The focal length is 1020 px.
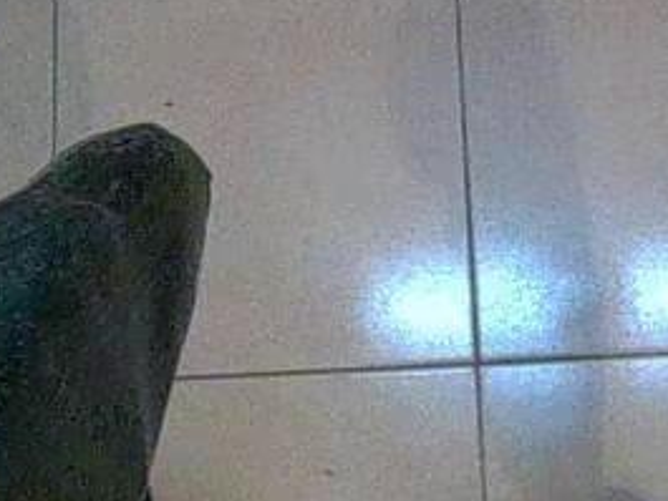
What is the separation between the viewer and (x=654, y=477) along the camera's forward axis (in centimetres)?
65.0

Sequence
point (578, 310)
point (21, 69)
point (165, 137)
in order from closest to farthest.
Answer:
point (165, 137), point (578, 310), point (21, 69)

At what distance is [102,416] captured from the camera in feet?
0.256

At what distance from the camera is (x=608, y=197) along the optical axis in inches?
26.34

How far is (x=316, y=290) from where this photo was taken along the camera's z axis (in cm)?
71.5

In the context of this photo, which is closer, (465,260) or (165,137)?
(165,137)

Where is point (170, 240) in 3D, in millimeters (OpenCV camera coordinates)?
(-14, -1, 94)

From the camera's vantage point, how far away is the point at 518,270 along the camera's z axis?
0.686m

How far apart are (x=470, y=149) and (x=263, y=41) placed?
171mm

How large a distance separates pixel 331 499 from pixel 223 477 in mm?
77

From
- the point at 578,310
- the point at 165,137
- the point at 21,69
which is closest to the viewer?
the point at 165,137

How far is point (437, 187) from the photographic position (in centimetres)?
70.0

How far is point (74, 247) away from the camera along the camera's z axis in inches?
2.99

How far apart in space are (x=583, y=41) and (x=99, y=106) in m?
0.352

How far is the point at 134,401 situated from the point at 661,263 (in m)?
0.620

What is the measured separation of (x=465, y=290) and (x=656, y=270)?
13.0cm

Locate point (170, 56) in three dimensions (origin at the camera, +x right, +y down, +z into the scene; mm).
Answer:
(-117, -142, 754)

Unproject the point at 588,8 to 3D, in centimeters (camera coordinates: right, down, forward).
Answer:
(17.7, -16.8, 68.1)

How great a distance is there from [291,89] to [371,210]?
10.6cm

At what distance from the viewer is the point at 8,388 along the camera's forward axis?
66mm

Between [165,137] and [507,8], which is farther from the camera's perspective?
[507,8]

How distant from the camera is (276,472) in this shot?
71.3 centimetres

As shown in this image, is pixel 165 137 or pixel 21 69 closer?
pixel 165 137
